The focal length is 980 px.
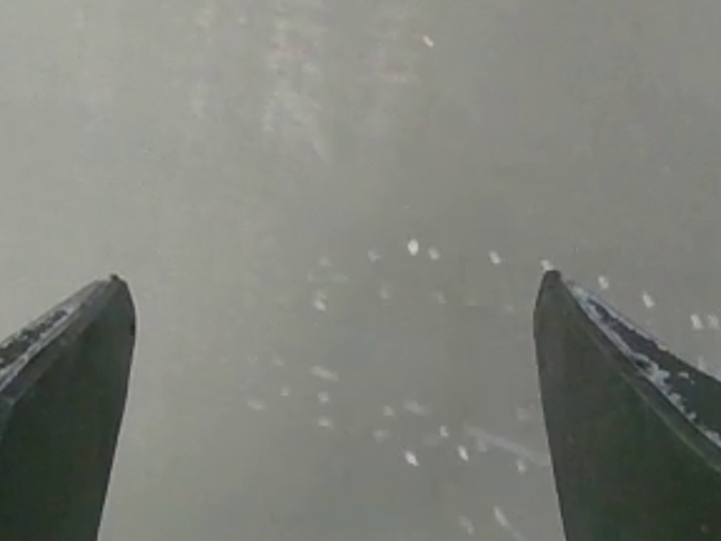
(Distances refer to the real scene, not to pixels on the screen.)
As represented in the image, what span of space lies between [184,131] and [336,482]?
0.336ft

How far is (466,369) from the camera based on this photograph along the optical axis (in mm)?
267

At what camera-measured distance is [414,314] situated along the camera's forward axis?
26.6 cm

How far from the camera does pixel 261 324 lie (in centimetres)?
26.6

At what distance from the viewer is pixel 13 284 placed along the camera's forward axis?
26.5cm

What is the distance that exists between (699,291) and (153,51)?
0.525ft

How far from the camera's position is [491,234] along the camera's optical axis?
10.37 inches

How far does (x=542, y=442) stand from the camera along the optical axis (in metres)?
0.269

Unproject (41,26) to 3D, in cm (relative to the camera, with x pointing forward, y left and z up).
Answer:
(25.8, 8.6, 6.6)

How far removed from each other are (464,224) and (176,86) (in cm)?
8.5

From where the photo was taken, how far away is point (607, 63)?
25.9cm

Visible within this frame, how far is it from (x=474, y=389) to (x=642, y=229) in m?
0.062

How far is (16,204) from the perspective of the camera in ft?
0.862

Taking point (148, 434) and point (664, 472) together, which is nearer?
point (664, 472)

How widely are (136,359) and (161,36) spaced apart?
0.087 metres

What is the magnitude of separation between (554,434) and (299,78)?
5.77 inches

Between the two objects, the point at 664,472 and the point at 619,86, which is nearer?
the point at 664,472

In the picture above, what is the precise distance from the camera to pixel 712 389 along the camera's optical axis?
0.345 ft

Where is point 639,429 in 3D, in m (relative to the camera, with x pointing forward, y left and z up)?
(0.102, -0.028, -0.016)

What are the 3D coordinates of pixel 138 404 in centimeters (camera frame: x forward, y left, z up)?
(26.8, 6.0, -3.6)

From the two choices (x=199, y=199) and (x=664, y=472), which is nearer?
(x=664, y=472)
